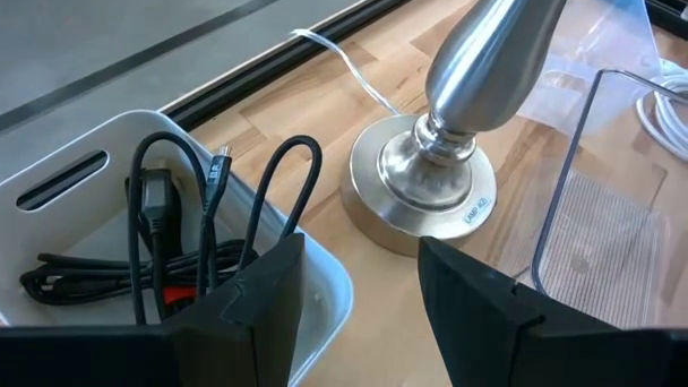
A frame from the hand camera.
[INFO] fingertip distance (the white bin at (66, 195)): 9 in.
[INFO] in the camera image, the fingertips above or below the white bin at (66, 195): Below.
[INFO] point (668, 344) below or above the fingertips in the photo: Below.
